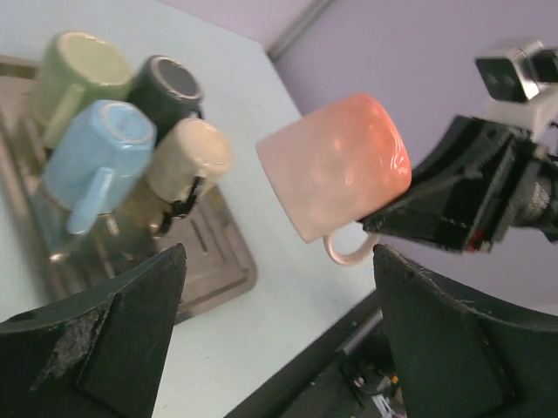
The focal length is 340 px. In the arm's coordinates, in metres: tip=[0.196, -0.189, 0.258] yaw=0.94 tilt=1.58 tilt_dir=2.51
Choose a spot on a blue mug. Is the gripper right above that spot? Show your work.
Blue mug: pixel (96, 165)
Spot straight below the gripper: (82, 372)
Gap right in the image ≈ -0.068 m (measured parallel to the ground, though from here the point appears right of the landing spot)
Gap up in the image ≈ 0.146 m
Image right, in the arm's axes = (cos(yaw), sin(yaw)) = (cos(0.94), sin(0.94)) = (0.590, 0.808)
Image up, in the arm's axes = (-sin(yaw), cos(yaw)) = (-0.808, 0.590)
Move = gap right × image right + gap up × image up = -0.068 × (0.590, 0.808) + 0.146 × (-0.808, 0.590) = (-0.158, 0.031) m
Target = tip + move = (0.196, -0.189) + (-0.158, 0.031) = (0.038, -0.158) m
Length of the move = √((-0.158)² + 0.031²) = 0.161 m
Lined up (within 0.02 m)? 0.161 ≥ 0.02, so no
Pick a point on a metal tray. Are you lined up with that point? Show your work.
Metal tray: pixel (68, 263)
Spot straight below the gripper: (82, 372)
Gap right in the image ≈ -0.047 m
Gap up in the image ≈ 0.090 m
Image right, in the arm's axes = (cos(yaw), sin(yaw)) = (cos(0.94), sin(0.94)) = (0.590, 0.808)
Image up, in the arm's axes = (-sin(yaw), cos(yaw)) = (-0.808, 0.590)
Move = gap right × image right + gap up × image up = -0.047 × (0.590, 0.808) + 0.090 × (-0.808, 0.590) = (-0.100, 0.015) m
Target = tip + move = (0.196, -0.189) + (-0.100, 0.015) = (0.096, -0.174) m
Length of the move = √((-0.100)² + 0.015²) = 0.101 m
Lined up (within 0.02 m)? 0.101 ≥ 0.02, so no
